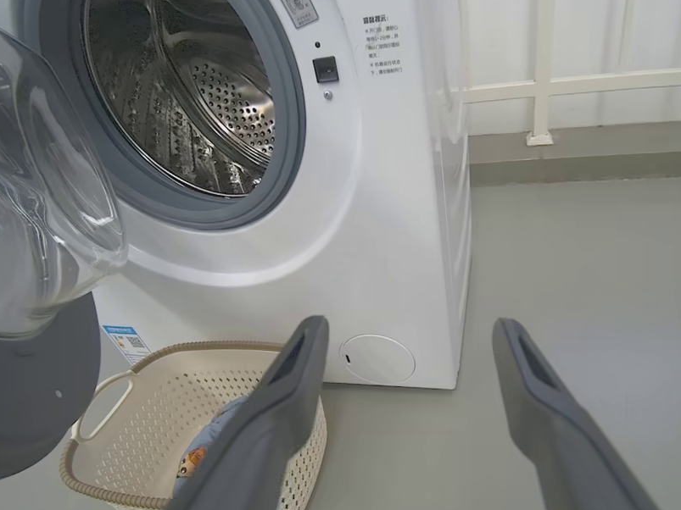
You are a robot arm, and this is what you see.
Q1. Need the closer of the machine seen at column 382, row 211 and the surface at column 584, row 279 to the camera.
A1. The machine seen at column 382, row 211

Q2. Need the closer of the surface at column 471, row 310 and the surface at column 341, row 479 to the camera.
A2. The surface at column 341, row 479

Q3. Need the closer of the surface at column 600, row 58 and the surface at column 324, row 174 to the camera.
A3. The surface at column 324, row 174

